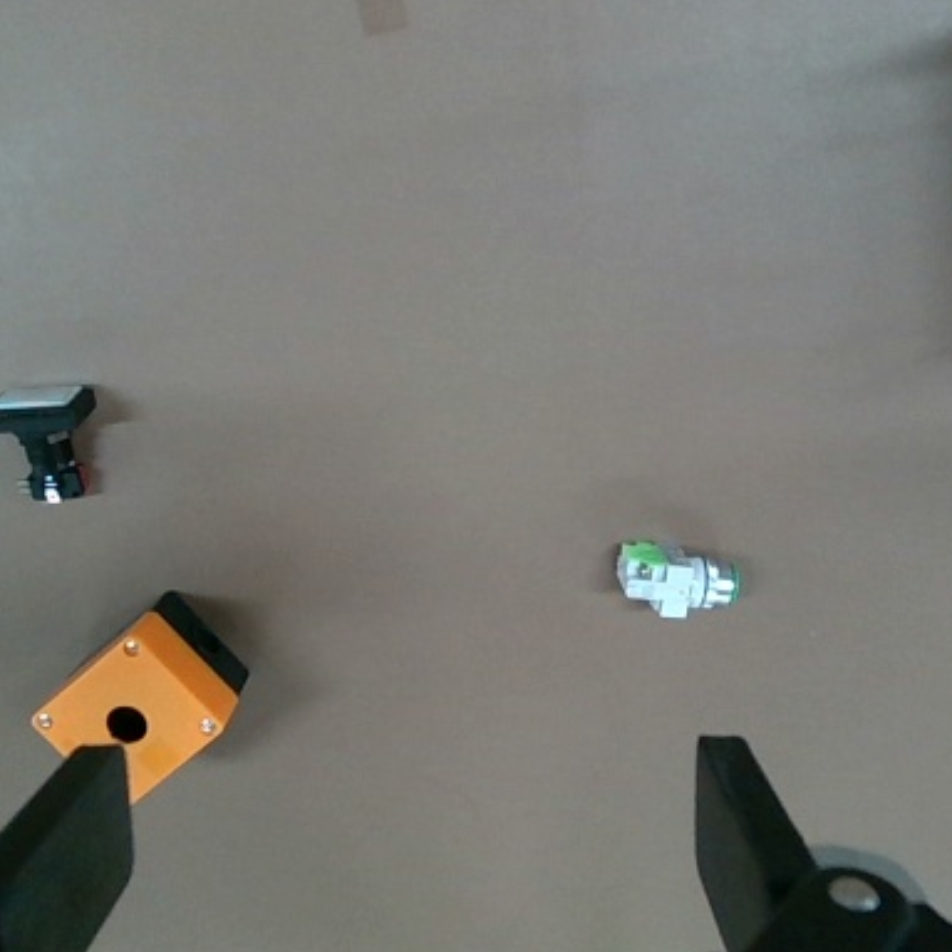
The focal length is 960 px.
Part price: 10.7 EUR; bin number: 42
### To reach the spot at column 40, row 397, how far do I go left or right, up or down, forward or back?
223 mm to the left, 33 mm up, 349 mm forward

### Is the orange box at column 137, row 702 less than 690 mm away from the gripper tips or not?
yes

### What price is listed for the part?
10.7 EUR

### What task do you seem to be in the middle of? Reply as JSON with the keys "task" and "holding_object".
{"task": "picking up or sorting parts from a flat surface", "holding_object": false}

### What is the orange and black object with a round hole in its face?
An empty push-button enclosure box

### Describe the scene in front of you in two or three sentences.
A few electrical parts lie spread out on a plain brownish-grey surface. There is an orange and black box with a hole in it, a black part with a flat, pale top at the left edge, and a small white and green component on the right. Two dark gripper fingers reach in from the bottom of the view.

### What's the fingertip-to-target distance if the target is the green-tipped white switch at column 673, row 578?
373 mm

